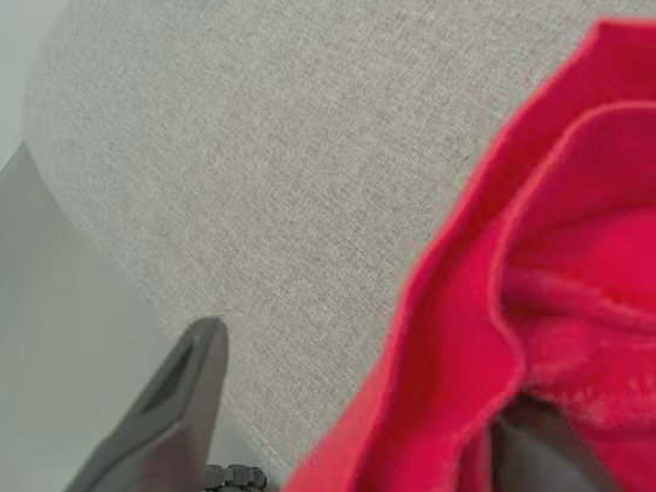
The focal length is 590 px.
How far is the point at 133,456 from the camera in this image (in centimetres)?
7.3

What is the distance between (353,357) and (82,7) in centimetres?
33.3

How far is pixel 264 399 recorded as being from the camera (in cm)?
23.7

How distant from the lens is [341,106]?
0.243 m

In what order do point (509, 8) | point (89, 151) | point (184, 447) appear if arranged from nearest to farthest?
1. point (184, 447)
2. point (509, 8)
3. point (89, 151)

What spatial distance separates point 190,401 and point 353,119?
0.173 metres

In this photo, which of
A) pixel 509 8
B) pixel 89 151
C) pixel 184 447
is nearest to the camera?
pixel 184 447

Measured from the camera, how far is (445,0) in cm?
23.0

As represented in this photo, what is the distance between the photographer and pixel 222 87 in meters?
0.289

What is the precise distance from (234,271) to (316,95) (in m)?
0.083

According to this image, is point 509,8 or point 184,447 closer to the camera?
point 184,447

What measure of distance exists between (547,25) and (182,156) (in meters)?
0.176

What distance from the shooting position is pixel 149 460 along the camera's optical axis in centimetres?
7.4

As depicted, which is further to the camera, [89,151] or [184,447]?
[89,151]

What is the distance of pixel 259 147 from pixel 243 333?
0.083 meters

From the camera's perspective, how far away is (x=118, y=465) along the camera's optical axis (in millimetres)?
72

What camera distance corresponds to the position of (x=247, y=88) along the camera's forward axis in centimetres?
27.9

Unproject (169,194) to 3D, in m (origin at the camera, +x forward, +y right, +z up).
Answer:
(0.297, -0.080, 0.026)

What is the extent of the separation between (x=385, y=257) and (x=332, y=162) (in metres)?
0.049

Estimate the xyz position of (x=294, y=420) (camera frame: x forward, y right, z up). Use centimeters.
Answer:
(22.5, -1.3, -6.8)

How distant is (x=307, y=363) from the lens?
22.5 centimetres

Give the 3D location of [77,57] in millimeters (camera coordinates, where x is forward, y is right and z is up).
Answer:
(386, -163, 123)
